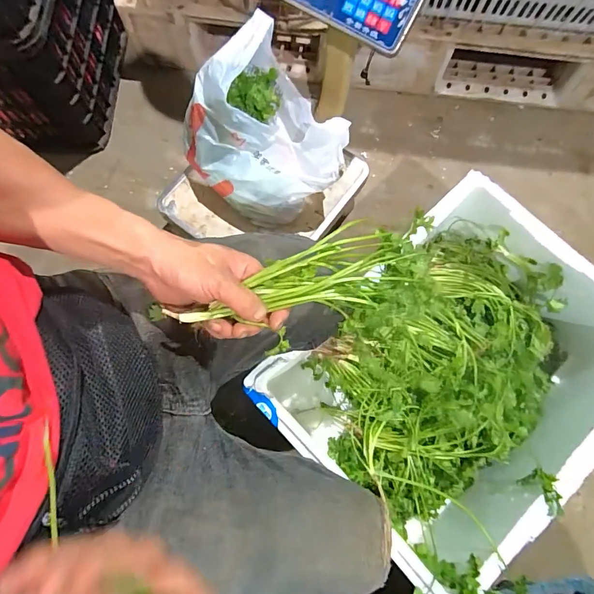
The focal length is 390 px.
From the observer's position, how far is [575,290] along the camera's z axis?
0.629 metres

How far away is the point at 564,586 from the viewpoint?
547 mm

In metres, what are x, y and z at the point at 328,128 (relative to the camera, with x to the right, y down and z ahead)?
(0.050, -0.270, 0.622)

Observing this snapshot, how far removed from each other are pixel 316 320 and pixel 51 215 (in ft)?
1.049

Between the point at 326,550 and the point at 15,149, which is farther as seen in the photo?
the point at 326,550

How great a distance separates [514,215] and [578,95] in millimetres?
519

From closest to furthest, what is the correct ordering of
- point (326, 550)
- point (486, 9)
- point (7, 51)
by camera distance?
point (326, 550), point (7, 51), point (486, 9)

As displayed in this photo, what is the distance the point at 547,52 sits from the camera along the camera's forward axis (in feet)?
2.637

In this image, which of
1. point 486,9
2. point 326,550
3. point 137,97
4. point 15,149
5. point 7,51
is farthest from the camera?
point 137,97

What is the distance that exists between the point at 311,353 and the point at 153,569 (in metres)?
0.540

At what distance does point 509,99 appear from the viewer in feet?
3.058

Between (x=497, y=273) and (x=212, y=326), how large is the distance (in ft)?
1.916

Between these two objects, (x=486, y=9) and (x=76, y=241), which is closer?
(x=76, y=241)

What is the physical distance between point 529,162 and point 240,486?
0.930 m

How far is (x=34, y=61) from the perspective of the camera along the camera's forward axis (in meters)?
0.666

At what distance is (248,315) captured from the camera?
36.8cm

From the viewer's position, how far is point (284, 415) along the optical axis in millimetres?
546

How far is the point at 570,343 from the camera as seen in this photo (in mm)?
728

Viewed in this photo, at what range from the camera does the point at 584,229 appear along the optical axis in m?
0.871

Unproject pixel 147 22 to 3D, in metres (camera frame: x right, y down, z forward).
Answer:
(-0.325, -0.597, 0.840)

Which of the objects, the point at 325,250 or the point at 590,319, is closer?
the point at 325,250

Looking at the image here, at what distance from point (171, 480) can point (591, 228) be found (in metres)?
0.983

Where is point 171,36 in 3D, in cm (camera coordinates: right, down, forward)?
(-28.2, -58.4, 86.9)
